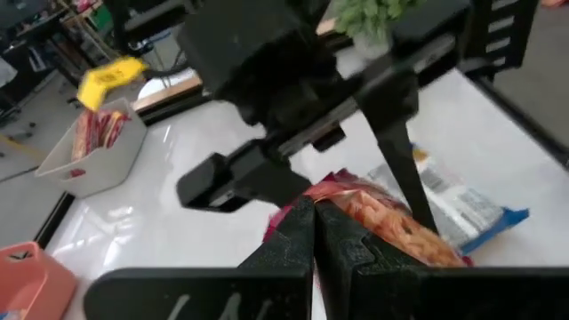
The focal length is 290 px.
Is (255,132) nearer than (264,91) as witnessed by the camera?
No

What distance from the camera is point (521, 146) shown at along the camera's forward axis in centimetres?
29.2

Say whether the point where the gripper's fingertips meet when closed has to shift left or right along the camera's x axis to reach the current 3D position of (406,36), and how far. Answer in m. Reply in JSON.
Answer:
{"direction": "right", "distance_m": 0.045}

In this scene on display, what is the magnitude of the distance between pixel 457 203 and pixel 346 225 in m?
0.209

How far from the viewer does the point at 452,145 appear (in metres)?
0.324

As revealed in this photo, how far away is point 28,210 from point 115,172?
2.648 meters

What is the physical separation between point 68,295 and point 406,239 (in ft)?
1.468

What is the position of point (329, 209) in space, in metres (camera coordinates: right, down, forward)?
(0.014, 0.015, 0.092)

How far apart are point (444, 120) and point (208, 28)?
1.072ft

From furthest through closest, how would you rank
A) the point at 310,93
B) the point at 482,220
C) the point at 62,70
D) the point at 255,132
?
the point at 62,70 → the point at 255,132 → the point at 482,220 → the point at 310,93

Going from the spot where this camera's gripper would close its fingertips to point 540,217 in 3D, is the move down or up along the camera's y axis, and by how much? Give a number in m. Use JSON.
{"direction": "down", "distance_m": 0.027}

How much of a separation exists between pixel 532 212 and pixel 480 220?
0.062 metres

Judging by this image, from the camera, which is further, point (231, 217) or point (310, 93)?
point (231, 217)

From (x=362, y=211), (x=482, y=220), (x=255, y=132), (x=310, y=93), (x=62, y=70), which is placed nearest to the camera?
(x=362, y=211)

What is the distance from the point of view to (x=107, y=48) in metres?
3.817

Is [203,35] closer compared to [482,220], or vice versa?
[203,35]

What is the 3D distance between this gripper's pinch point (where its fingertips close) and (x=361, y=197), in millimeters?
24

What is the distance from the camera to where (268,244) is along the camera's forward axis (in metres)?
0.068

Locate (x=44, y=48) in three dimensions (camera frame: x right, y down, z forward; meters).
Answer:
(-2.856, -1.345, 3.352)

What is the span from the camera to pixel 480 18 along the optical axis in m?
0.542

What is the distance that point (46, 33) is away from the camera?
327.0 cm

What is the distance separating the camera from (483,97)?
0.353 meters

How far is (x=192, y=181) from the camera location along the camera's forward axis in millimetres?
166

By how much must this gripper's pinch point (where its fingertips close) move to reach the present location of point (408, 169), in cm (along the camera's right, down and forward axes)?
(4.8, -1.6, 2.8)

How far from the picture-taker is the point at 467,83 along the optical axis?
1.244ft

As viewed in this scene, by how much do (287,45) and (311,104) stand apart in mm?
36

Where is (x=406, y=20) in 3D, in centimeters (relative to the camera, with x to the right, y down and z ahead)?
(5.6, -6.7, 13.4)
